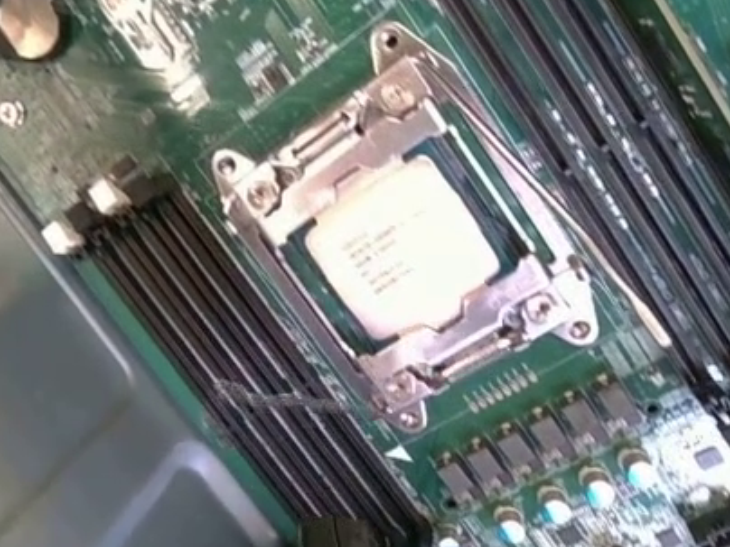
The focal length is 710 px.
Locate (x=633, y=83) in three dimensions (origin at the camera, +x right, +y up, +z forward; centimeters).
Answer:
(6.5, 4.6, 18.6)

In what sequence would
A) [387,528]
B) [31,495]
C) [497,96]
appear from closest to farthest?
[31,495] < [497,96] < [387,528]

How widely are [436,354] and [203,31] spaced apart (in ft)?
0.369

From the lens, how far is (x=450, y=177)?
19.8cm

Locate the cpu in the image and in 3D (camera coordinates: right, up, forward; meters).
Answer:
(407, 251), at (0.011, 0.006, 0.200)

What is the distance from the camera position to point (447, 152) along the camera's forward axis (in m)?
0.196

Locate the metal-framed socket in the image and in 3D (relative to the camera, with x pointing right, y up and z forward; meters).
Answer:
(248, 186), at (-0.034, 0.025, 0.203)

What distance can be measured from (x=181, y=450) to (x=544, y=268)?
12.5 cm

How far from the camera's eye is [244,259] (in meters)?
0.214

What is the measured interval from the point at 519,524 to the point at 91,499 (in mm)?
127

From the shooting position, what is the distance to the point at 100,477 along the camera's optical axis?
7.29 inches

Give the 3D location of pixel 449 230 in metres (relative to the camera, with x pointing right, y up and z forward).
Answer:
(0.022, 0.011, 0.197)

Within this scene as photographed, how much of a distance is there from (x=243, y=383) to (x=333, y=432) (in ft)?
0.106

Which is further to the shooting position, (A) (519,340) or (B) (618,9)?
(A) (519,340)

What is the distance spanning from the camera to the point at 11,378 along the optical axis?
17.7cm

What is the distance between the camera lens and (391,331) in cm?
20.7

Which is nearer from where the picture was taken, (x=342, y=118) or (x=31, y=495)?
(x=31, y=495)

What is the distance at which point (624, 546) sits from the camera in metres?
0.226

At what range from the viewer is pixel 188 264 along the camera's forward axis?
21.2 cm
